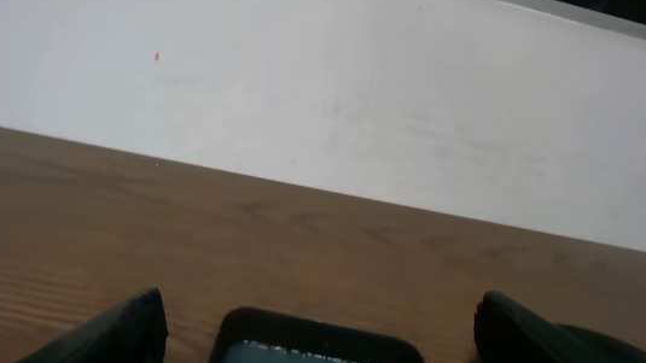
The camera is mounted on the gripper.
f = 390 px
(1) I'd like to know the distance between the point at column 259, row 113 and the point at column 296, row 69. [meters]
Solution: 0.088 meters
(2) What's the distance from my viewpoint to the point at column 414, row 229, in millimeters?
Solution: 631 millimeters
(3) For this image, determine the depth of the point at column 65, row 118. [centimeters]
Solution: 57.4 centimeters
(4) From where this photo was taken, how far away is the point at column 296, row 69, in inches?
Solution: 22.0 inches
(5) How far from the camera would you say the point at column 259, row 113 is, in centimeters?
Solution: 58.8 centimeters
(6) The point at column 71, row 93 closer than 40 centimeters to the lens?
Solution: nope
